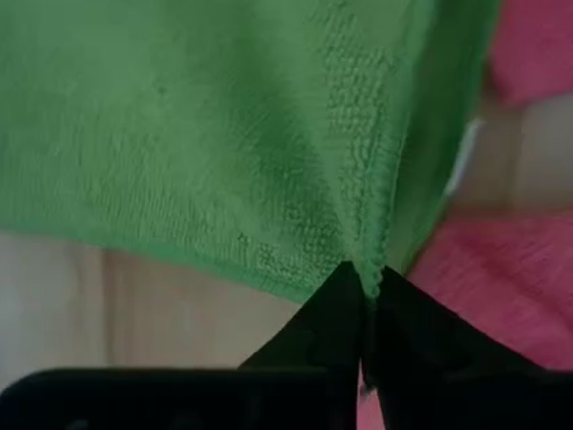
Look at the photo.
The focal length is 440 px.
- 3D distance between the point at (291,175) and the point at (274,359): 7.9 cm
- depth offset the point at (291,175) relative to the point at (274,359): 7.3 cm
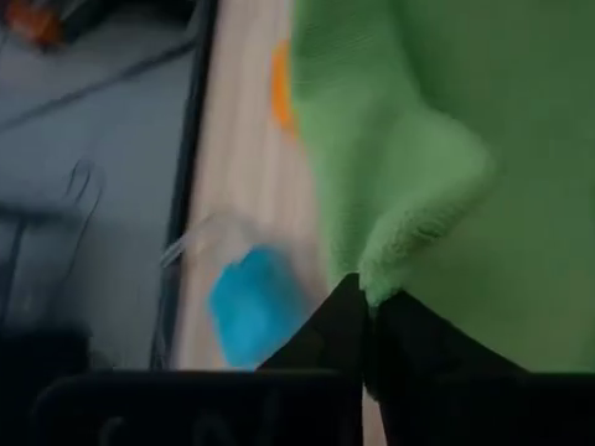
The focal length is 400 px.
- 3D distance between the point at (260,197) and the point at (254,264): 9.9 cm
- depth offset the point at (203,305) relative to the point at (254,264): 8.9 cm
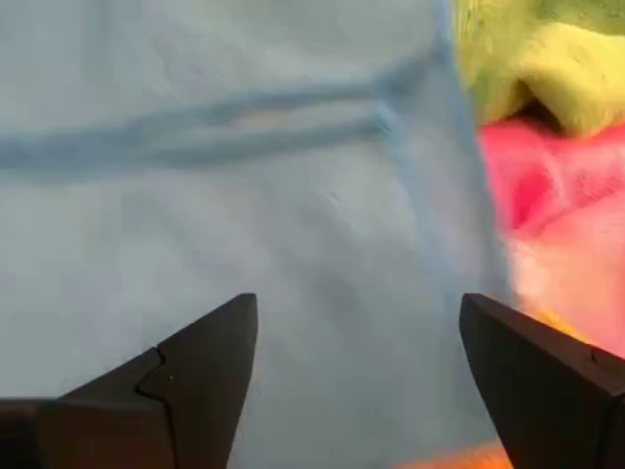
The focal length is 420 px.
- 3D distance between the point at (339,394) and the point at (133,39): 15.4 cm
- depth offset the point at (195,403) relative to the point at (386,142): -8.9 cm
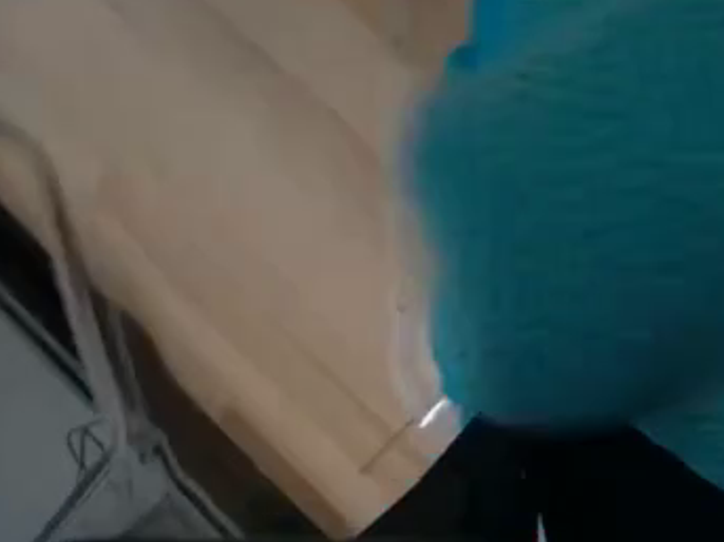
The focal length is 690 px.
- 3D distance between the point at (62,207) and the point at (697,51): 19.0 cm
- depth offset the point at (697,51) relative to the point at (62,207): -14.4 cm
